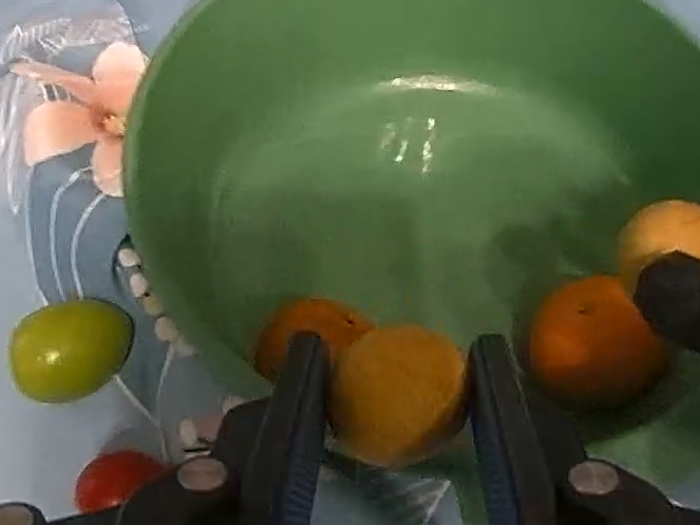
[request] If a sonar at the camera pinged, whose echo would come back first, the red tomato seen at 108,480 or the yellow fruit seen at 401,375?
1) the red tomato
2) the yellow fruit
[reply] 2)
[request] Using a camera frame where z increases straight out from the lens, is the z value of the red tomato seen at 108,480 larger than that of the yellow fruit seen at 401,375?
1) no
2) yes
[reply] 2)
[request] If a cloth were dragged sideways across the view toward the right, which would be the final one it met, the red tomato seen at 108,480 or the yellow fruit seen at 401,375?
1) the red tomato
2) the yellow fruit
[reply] 2)
